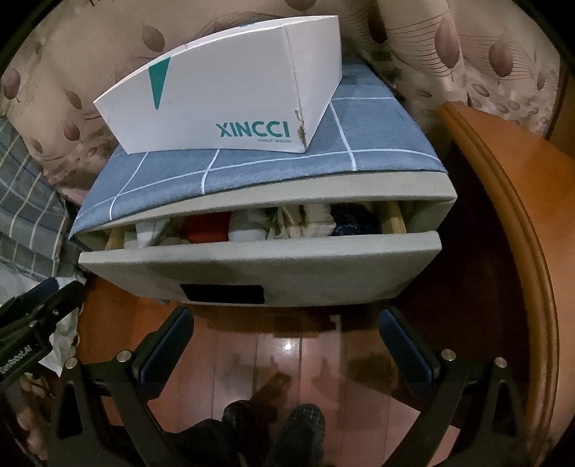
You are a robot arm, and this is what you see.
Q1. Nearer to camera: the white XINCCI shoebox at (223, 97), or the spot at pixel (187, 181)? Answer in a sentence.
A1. It looks like the white XINCCI shoebox at (223, 97) is nearer.

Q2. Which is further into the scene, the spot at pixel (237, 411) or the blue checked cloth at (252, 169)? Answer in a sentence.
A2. That would be the spot at pixel (237, 411).

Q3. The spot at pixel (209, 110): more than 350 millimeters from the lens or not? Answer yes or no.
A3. no

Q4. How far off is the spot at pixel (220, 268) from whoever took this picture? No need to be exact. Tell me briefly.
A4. Depth: 202 millimeters.

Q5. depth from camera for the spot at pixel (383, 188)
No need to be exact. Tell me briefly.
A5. Roughly 163 millimeters from the viewpoint.

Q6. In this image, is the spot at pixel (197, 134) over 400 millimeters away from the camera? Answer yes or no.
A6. no

